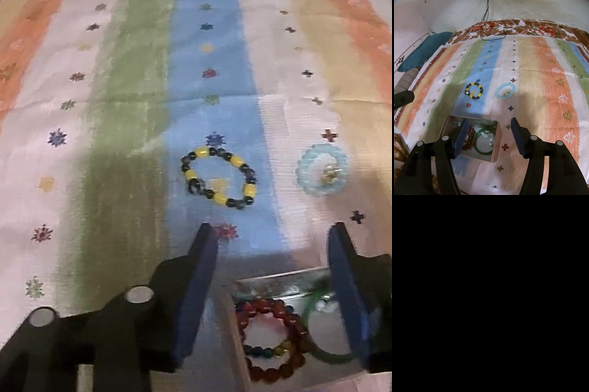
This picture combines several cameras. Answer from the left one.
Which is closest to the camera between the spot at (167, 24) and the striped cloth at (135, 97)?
striped cloth at (135, 97)
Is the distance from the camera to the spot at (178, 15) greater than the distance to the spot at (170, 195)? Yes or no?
yes
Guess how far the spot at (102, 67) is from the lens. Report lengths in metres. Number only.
0.437
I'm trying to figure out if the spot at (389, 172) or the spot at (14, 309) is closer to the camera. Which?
spot at (14, 309)
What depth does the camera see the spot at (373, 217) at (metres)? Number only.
0.328
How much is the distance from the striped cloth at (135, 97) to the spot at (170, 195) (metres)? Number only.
0.149
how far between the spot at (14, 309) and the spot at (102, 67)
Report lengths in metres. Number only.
0.327
